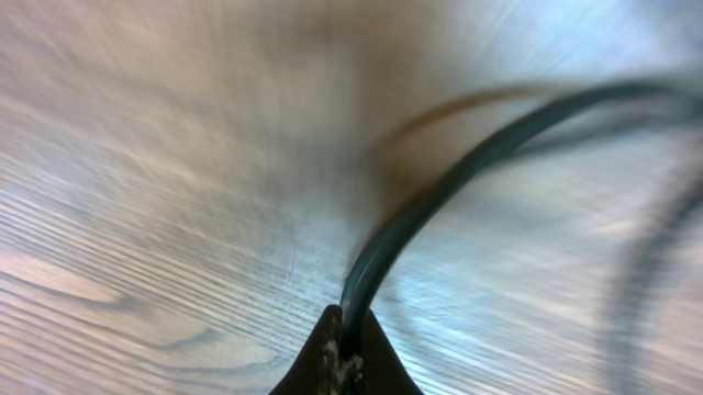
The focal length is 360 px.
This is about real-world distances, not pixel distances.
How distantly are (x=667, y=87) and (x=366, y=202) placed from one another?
0.278 feet

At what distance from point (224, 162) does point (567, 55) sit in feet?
0.35

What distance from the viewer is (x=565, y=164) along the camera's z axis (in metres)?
0.10

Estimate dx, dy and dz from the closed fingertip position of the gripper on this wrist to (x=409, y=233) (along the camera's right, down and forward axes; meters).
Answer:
(0.019, -0.022, 0.020)

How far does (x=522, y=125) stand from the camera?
3.89 inches

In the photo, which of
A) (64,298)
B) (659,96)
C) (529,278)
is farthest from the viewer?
(64,298)

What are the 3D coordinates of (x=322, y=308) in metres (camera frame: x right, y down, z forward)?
(-0.011, 0.041, 0.131)

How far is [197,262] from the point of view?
0.444ft

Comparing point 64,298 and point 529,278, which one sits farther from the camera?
point 64,298

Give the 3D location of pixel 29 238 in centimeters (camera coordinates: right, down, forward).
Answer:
(-13.6, 1.7, 14.8)

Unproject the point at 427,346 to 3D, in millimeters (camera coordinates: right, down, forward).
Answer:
(27, 53, 128)

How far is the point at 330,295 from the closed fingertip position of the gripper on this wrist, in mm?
34

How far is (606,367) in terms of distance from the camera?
117 millimetres

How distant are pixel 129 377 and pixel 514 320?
0.17m

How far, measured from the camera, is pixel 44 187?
0.14 meters

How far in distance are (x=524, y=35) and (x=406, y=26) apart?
31 millimetres

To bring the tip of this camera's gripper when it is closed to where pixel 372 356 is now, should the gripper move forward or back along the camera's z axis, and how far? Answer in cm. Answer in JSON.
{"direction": "back", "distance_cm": 2.9}

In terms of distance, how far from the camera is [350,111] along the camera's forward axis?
10.6 centimetres

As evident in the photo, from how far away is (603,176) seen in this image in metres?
0.10

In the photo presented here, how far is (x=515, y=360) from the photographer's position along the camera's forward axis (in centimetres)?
12.3

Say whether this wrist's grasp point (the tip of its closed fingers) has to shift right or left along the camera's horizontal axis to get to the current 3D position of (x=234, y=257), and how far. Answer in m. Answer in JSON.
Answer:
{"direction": "left", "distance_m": 0.042}

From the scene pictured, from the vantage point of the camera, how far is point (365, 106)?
0.10 meters

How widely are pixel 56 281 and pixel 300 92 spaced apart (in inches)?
5.48

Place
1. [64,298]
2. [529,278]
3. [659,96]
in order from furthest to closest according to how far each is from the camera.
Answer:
1. [64,298]
2. [529,278]
3. [659,96]

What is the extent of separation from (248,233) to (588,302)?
11.4cm

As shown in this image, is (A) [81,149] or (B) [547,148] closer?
(B) [547,148]

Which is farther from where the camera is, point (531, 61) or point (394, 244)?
point (394, 244)
